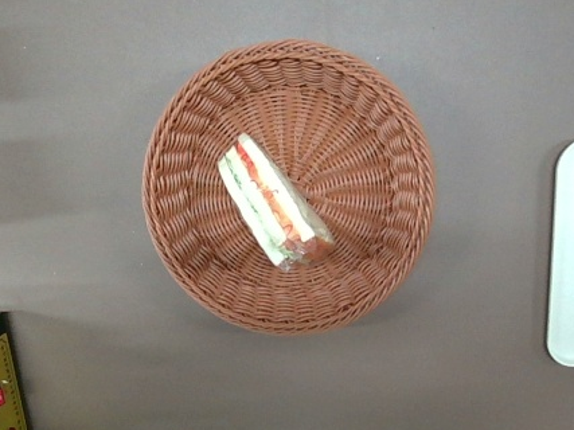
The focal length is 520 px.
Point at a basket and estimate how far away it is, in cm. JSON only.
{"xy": [369, 155], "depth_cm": 55.2}
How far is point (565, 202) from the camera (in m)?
0.569
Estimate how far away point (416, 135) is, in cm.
50.4
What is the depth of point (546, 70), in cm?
53.6
